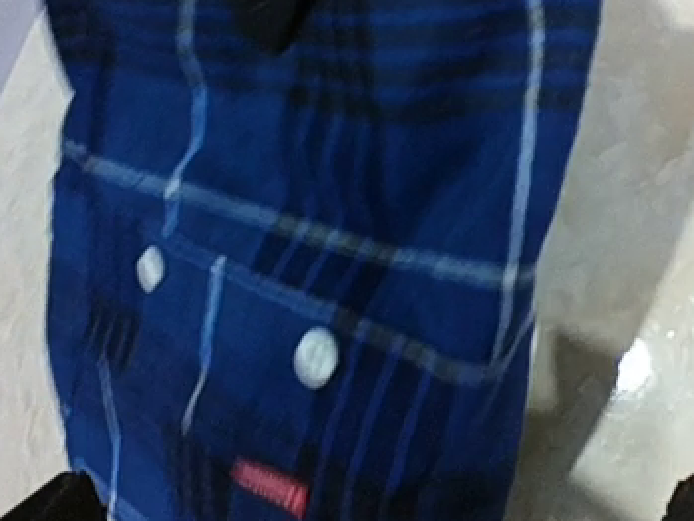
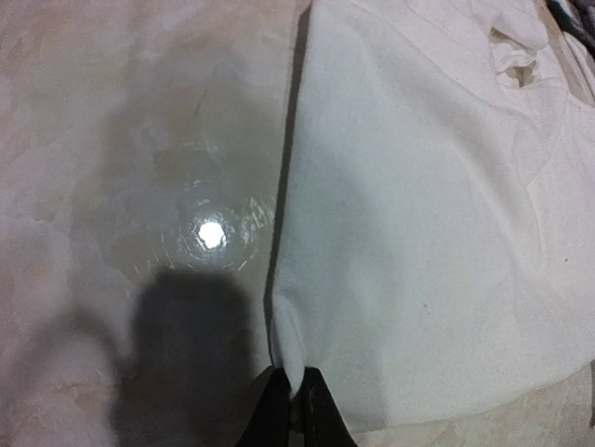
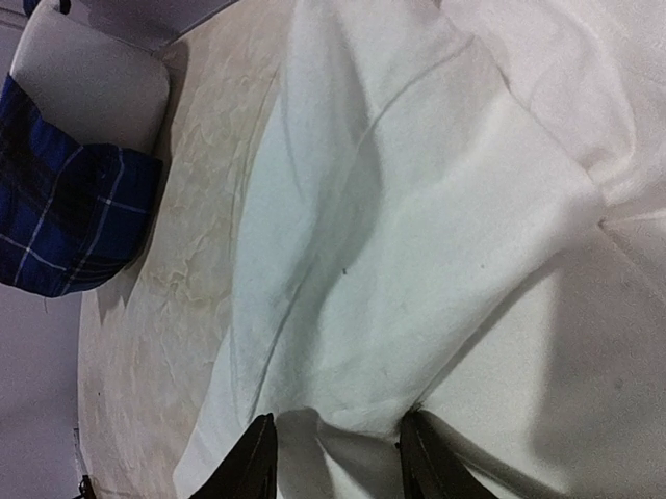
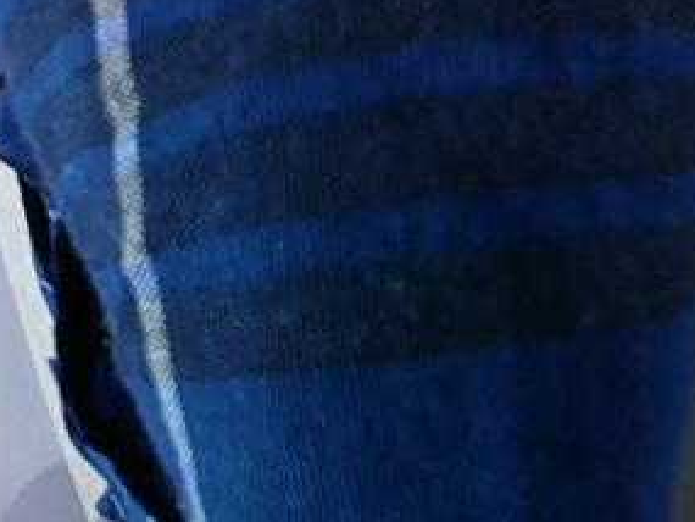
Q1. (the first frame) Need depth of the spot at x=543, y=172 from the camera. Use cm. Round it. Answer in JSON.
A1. {"result_cm": 15}

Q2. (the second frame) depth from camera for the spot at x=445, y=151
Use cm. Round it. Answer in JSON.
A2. {"result_cm": 12}

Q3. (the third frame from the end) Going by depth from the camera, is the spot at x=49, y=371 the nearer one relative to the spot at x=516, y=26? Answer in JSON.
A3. {"result": true}

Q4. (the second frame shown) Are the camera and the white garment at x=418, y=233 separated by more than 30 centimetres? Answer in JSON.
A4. {"result": false}

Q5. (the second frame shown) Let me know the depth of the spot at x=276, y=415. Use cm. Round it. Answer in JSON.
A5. {"result_cm": 7}

